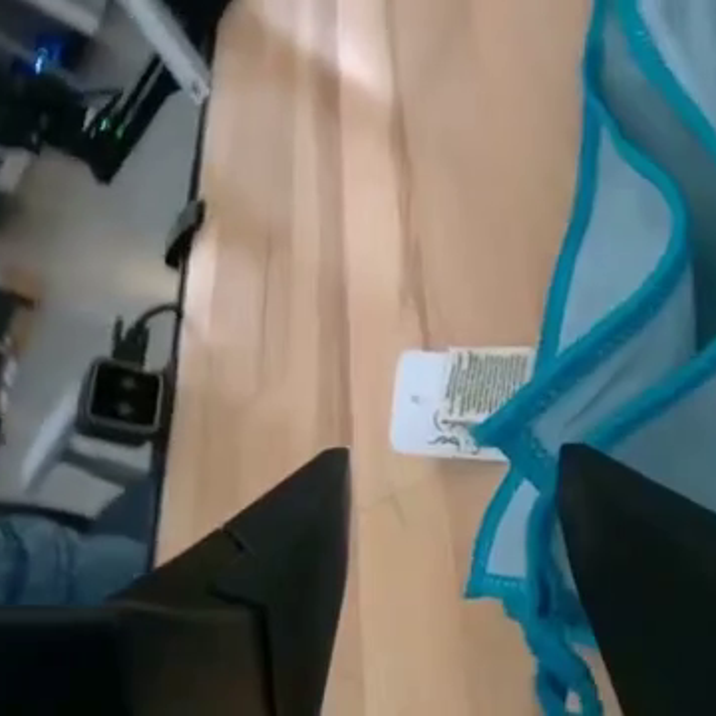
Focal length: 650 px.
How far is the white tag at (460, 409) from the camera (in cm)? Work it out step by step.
True span: about 3.8 cm
Edges: (457, 456), (465, 349)
Apparent span = sqrt((465 - 457)^2 + (456 - 349)^2) = 107 px
Distance from the camera = focal length * true span / apparent span = 650 * 3.8 / 107 = 23.1 cm
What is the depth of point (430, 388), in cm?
23.3
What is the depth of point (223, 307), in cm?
40.8
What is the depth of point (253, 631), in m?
0.06
